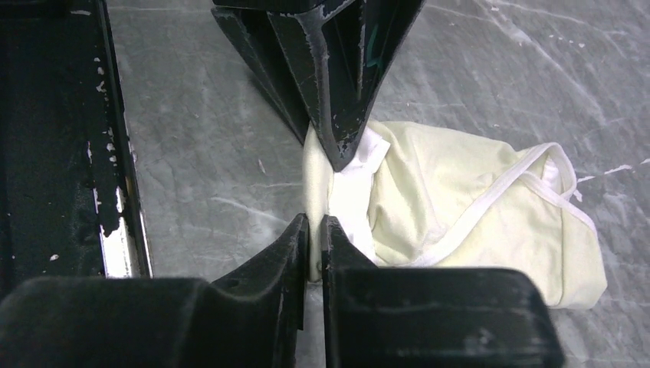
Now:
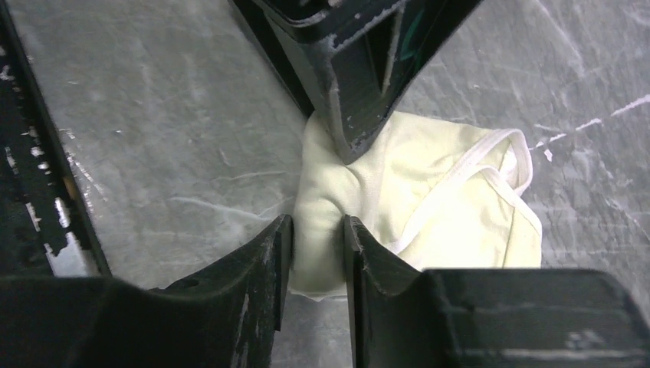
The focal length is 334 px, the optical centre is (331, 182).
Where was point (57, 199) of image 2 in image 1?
[117, 187]
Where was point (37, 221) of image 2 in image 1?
[98, 204]
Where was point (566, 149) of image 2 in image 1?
[596, 192]
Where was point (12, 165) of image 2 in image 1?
[90, 156]
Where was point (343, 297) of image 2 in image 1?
hidden
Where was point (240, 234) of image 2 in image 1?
[269, 237]
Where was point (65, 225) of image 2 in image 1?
[120, 210]
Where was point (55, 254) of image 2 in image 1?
[106, 235]
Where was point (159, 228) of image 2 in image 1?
[198, 224]
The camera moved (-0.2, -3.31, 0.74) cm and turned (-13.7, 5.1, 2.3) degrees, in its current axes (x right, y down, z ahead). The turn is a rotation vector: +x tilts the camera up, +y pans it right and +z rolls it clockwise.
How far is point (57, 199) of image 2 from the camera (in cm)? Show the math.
Same point in image 1: (117, 187)
Lens distortion: small
With the camera's turn undone = (117, 187) rotated by (13.7, -5.1, -2.3) degrees = (65, 114)
Shift in y = 114 − 199 = -85 px
Pixels from centre = 114 − 182 = -68 px
Depth = (focal length × move down − pixels from centre × move ahead) / shift = (334 × (-3.31) − (-68) × 0.74) / (-85) = (-1105.54 − (-50.32)) / (-85) = -1055.22 / (-85) = 12.4 cm
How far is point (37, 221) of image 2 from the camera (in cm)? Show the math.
Same point in image 1: (98, 204)
Lens distortion: small
With the camera's turn undone = (98, 204) rotated by (13.7, -5.1, -2.3) degrees = (48, 133)
Shift in y = 133 − 221 = -88 px
Pixels from centre = 133 − 182 = -49 px
Depth = (focal length × move down − pixels from centre × move ahead) / shift = (334 × (-3.31) − (-49) × 0.74) / (-88) = (-1105.54 − (-36.26)) / (-88) = -1069.28 / (-88) = 12.2 cm
